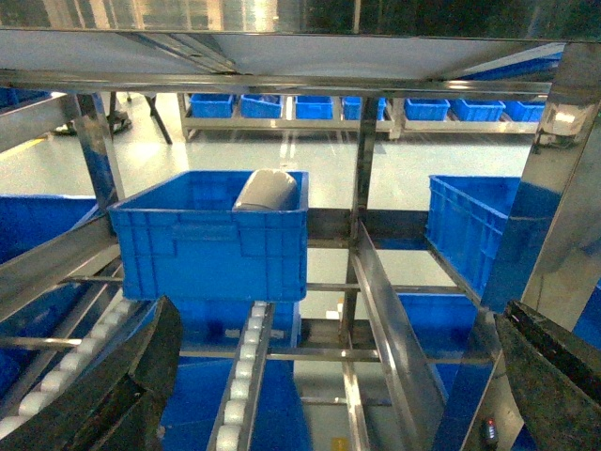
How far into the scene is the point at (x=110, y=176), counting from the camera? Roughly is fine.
94 cm
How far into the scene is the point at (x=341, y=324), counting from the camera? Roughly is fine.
121 cm
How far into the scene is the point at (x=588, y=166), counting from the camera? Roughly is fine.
18 cm
